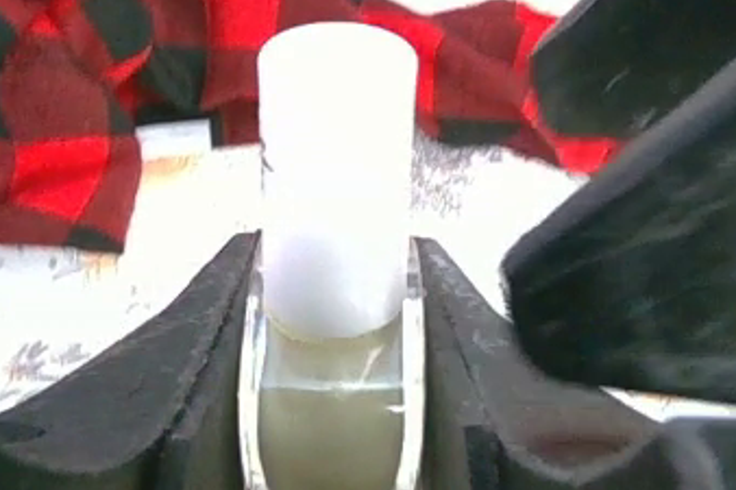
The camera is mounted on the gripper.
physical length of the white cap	3.2 cm
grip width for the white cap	1.4 cm
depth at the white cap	8.8 cm
